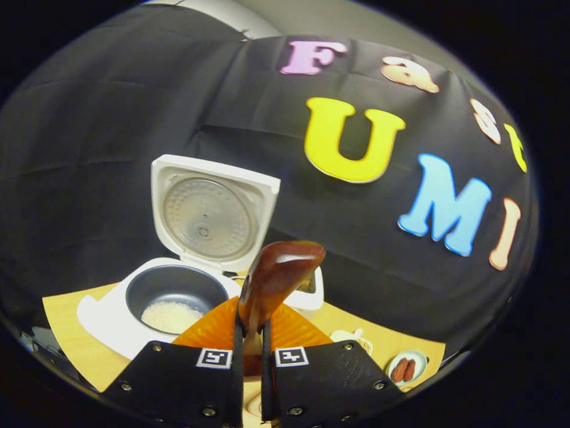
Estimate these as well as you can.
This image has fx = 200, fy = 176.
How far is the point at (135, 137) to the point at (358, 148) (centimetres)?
98.2
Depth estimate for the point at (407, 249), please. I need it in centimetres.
54.1
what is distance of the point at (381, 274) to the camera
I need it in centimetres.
57.8
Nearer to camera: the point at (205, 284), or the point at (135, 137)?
point at (205, 284)
